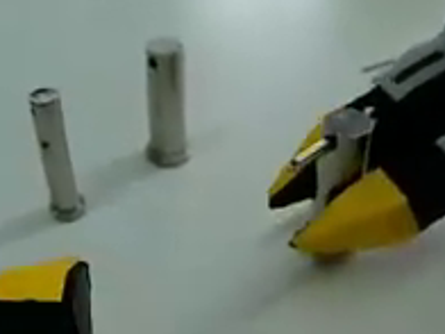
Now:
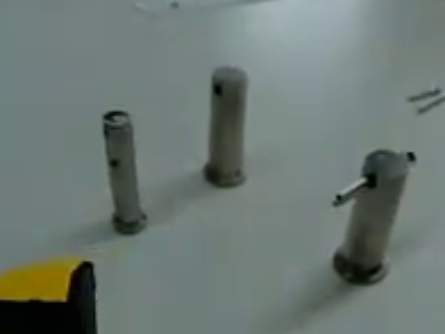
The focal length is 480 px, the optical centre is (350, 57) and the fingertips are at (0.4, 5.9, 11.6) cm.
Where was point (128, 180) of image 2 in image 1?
[61, 163]
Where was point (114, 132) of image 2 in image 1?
[41, 111]
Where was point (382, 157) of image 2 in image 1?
[341, 117]
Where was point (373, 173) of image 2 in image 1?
[333, 135]
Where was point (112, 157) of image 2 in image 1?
[42, 139]
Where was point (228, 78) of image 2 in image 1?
[162, 50]
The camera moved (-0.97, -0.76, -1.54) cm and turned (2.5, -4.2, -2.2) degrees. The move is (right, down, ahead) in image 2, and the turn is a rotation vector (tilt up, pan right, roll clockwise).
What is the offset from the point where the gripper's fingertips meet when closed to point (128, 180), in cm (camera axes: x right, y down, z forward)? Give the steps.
Match in image 1: (61, 163)
Lens distortion: too large to triangulate
Depth by eye ≈ 20.0 cm
Right of the camera ≈ -10.3 cm
Down from the camera ≈ 5.7 cm
Offset = (right, down, depth) − fingertips = (-10.3, 5.7, 20.0) − (0.4, 5.9, 11.6) = (-10.7, -0.2, 8.4) cm
Between the fingers? no
